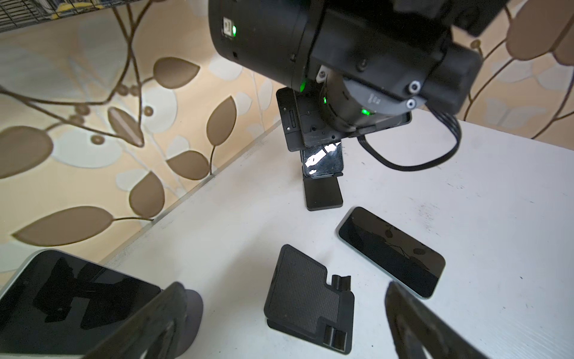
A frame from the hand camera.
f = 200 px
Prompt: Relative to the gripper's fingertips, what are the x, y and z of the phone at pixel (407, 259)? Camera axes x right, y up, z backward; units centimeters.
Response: [18.4, -6.4, -20.9]

